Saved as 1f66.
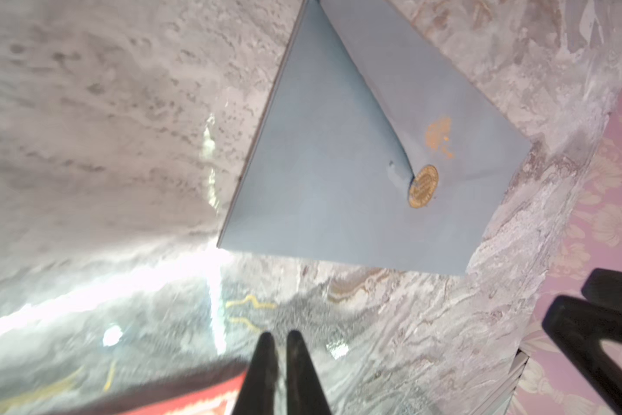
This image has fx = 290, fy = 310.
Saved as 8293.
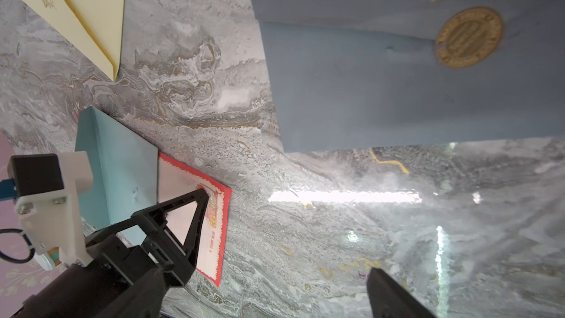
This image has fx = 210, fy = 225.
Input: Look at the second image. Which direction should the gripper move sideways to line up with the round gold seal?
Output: right
